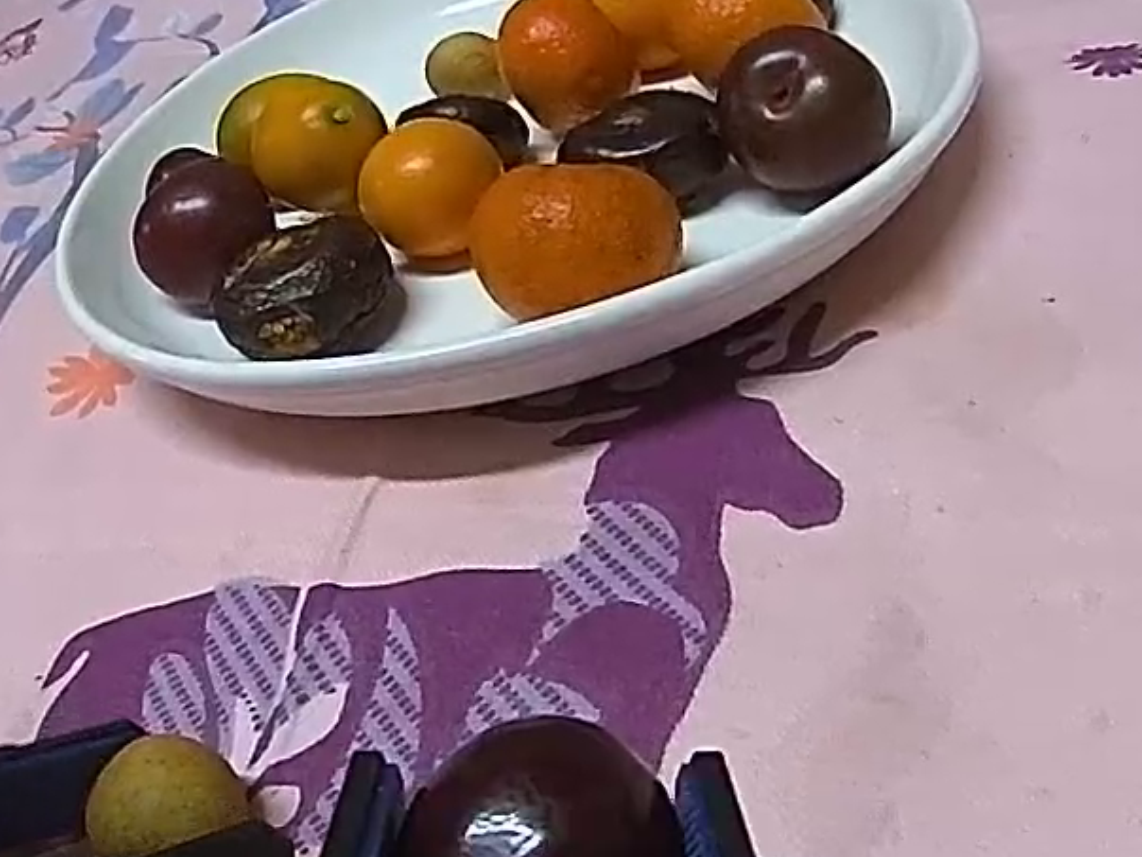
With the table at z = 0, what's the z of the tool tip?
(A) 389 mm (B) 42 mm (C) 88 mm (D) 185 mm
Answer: (B) 42 mm
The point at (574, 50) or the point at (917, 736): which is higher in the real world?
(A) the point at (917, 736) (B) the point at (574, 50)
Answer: (B) the point at (574, 50)
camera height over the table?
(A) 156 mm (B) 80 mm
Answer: (A) 156 mm
